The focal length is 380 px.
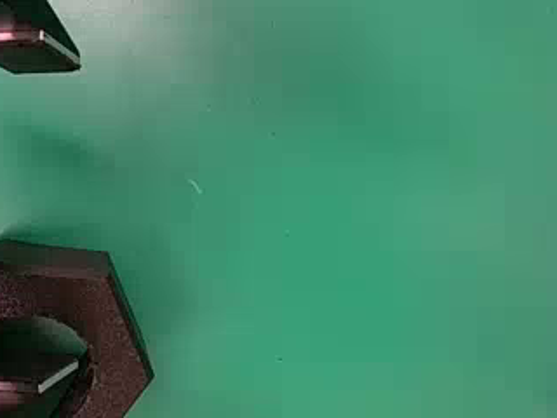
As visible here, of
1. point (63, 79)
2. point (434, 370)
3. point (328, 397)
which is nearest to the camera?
point (63, 79)

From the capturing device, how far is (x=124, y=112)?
19.0cm

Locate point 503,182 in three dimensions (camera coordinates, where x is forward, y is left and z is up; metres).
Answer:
(0.322, -0.189, 0.023)

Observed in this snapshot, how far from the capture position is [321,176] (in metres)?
0.24

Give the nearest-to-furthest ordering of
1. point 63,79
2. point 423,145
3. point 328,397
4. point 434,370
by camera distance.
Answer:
point 63,79
point 328,397
point 423,145
point 434,370

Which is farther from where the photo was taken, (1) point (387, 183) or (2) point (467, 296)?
(2) point (467, 296)

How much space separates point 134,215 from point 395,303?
0.19 metres

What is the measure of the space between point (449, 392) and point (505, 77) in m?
0.26

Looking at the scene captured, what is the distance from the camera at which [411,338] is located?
0.29 meters

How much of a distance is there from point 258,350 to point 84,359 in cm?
10.0

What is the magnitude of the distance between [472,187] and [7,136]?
31.3 cm

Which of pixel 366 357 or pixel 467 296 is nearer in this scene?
pixel 366 357

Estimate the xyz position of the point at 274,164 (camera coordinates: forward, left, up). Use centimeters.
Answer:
(22.8, 0.3, 2.7)

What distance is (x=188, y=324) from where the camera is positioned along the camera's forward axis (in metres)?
0.21

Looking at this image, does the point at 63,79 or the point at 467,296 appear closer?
the point at 63,79

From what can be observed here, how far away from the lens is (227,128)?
0.701ft

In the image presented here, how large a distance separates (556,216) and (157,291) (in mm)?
363

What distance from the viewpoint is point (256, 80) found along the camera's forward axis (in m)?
0.22

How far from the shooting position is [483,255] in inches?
12.52

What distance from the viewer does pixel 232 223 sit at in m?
0.22

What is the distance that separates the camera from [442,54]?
0.924ft

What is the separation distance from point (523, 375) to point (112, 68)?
1.388ft

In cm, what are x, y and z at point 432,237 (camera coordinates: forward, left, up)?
(29.0, -11.7, -2.2)
